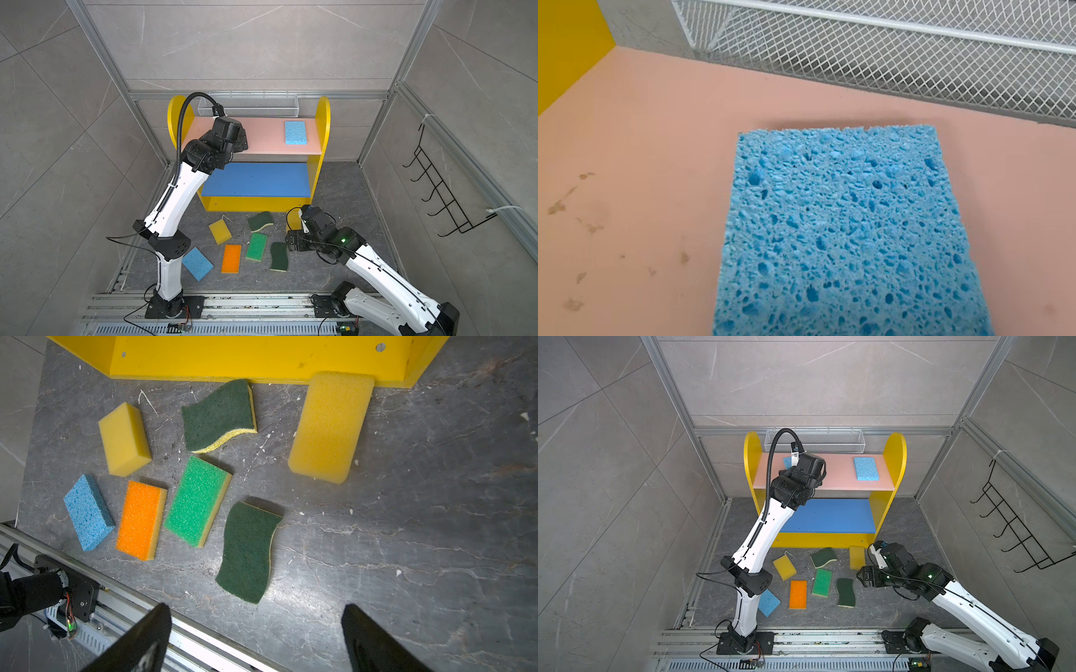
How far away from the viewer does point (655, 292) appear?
4.95 inches

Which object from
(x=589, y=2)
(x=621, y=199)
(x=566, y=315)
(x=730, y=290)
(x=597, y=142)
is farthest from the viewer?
(x=589, y=2)

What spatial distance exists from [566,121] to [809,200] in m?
0.12

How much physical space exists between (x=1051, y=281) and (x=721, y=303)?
0.10 metres

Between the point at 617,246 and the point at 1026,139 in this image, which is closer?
the point at 617,246

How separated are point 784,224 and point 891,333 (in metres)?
0.04

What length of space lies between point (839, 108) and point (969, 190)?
0.07 metres

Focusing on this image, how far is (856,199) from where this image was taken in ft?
0.40

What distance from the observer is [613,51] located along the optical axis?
21.7 cm

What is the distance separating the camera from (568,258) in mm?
137

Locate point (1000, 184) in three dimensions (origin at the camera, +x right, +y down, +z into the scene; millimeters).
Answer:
(77, 6, 144)

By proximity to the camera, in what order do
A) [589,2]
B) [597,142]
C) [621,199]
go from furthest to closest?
1. [589,2]
2. [597,142]
3. [621,199]

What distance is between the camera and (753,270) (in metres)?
0.11

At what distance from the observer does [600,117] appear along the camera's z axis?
0.18m

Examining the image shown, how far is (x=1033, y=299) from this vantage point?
0.11 meters

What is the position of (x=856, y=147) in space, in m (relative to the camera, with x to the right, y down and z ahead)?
(0.018, -0.007, 0.139)

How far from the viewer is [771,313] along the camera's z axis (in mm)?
98

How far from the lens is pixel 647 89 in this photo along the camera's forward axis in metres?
0.20

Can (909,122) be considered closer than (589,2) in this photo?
Yes

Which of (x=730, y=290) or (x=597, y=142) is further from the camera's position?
(x=597, y=142)

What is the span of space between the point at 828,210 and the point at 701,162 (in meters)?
0.06

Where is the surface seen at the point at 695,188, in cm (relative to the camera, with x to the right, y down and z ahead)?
(-3.9, 0.8, 15.3)

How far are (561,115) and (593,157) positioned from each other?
3.2cm
